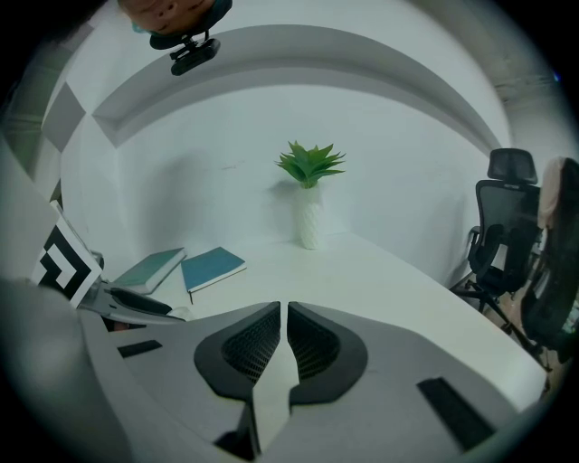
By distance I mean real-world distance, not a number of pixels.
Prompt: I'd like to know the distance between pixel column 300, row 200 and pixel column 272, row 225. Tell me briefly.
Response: Around 14.7 cm, point to point.

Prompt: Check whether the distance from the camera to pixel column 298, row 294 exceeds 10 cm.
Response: yes

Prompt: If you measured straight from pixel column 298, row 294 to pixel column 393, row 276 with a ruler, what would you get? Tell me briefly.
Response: Around 18.2 cm, point to point.

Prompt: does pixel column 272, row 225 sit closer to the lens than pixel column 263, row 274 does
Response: no

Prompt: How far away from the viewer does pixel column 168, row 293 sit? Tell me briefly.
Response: Maybe 23.7 cm.

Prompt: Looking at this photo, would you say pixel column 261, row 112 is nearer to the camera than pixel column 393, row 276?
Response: no

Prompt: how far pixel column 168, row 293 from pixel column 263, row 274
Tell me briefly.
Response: Roughly 22.8 cm in a straight line.

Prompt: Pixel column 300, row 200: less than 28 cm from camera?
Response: no

